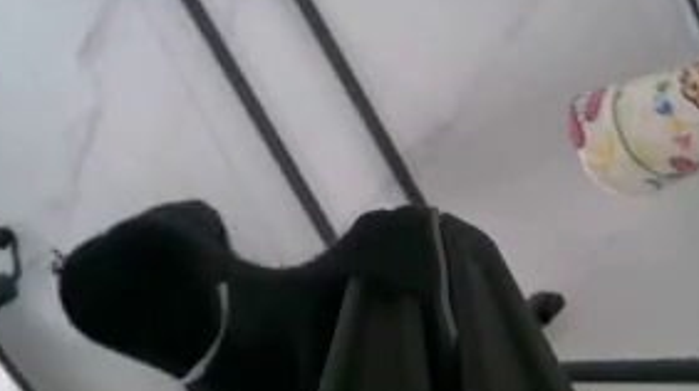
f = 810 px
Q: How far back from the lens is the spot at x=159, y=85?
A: The camera is 0.972 m from the spot at x=159, y=85.
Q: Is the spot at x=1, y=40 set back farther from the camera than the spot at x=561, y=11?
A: nope
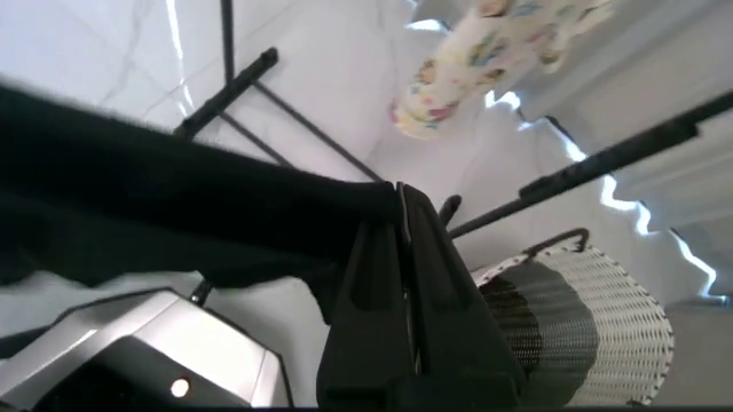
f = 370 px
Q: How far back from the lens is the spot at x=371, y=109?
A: The camera is 1.175 m from the spot at x=371, y=109.
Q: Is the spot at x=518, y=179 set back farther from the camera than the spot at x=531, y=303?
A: yep
